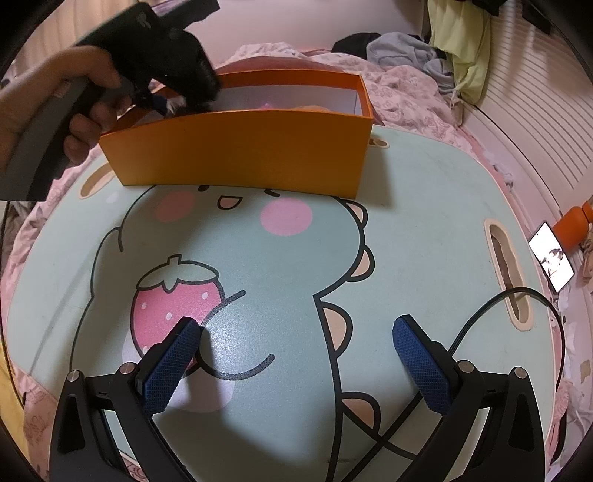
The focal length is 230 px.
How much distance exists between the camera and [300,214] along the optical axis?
0.156m

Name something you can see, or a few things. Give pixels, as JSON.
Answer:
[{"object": "orange bottle", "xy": [573, 226]}, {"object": "black cable", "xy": [472, 320]}, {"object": "phone", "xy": [552, 256]}]

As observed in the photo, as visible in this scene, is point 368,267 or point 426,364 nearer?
point 426,364

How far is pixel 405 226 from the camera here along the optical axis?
5.84 inches

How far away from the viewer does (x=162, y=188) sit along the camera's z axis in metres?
0.180

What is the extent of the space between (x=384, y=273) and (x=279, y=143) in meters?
0.103

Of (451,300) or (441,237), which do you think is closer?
(451,300)

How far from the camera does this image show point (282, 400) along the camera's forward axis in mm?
92

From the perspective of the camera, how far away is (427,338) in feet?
0.265

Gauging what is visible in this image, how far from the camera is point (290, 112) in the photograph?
11.3 centimetres

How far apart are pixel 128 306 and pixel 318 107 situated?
0.252 metres

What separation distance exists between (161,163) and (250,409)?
188mm

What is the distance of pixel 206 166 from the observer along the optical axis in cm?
15.6

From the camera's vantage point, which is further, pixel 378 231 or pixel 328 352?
pixel 378 231

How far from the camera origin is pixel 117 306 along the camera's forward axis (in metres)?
0.118

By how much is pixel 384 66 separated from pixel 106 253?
112.6 centimetres

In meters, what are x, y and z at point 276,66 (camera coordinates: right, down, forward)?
(-0.026, -0.254, 0.234)

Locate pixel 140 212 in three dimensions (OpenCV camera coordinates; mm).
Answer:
(-137, -35, 165)
